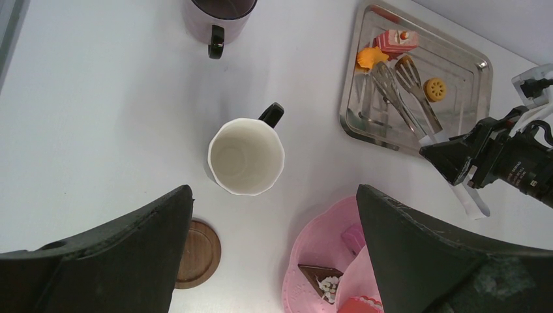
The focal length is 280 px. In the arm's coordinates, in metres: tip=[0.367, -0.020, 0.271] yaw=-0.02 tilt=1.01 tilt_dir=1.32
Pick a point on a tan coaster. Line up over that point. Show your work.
Tan coaster: pixel (200, 260)
Going straight down, the gripper lands at: (227, 187)
Error right in the picture ≈ -0.016 m
Error up in the picture ≈ -0.100 m
Picture right, in the arm's axes = (cos(yaw), sin(yaw)) = (cos(-0.02), sin(-0.02)) = (1.000, -0.020)
Picture up, in the arm's axes = (-sin(yaw), cos(yaw)) = (0.020, 1.000)
Move = error right · picture right + error up · picture up = -0.016 · (1.000, -0.020) + (-0.100) · (0.020, 1.000) = (-0.018, -0.100) m
Target = tip + move = (0.367, -0.020) + (-0.018, -0.100) = (0.349, -0.120) m
Distance to move = √((-0.018)² + (-0.100)²) = 0.102 m
Lined up before the move (within 0.02 m)? 0.102 ≥ 0.02, so no
